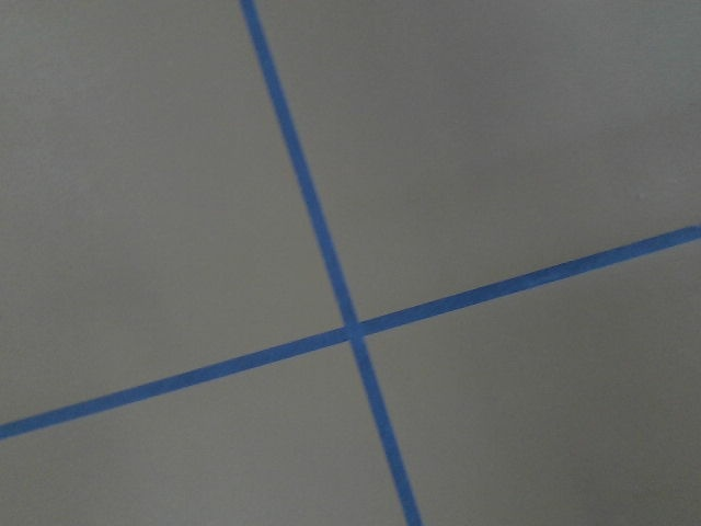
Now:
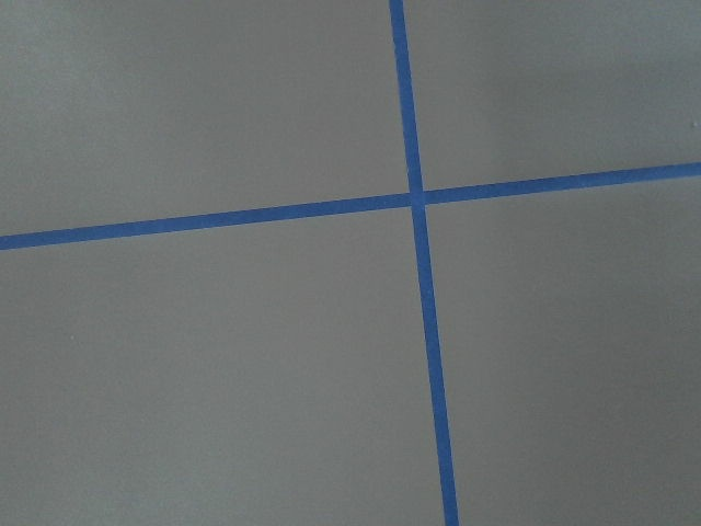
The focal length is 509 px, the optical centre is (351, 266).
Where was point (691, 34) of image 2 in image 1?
[683, 62]
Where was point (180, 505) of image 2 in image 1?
out of view
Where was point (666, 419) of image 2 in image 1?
out of view
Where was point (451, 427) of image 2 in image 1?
out of view
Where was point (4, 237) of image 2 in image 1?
out of view
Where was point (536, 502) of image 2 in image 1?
out of view
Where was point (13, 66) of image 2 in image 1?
out of view
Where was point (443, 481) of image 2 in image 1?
out of view
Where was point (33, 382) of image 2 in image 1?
out of view
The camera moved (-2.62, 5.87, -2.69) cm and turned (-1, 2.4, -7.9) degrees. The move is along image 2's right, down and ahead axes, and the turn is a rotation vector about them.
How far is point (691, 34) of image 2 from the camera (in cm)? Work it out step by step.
Same point in image 1: (683, 62)
Lens distortion: small
Without the rotation = (683, 62) rotated by (1, -2.4, 7.9) degrees = (680, 103)
Shift in y = 103 - 34 = 69 px
Pixels from centre = 103 - 266 = -163 px
Depth = (focal length * move down - pixels from centre * move ahead) / shift = (509 * 5.87 - (-163) * (-2.69)) / 69 = (2987.83 - 438.47) / 69 = 2549.36 / 69 = 36.9 cm
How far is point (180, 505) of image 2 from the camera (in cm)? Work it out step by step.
Same point in image 1: out of view, so can't triangulate
Estimated depth ≈ 36.3 cm
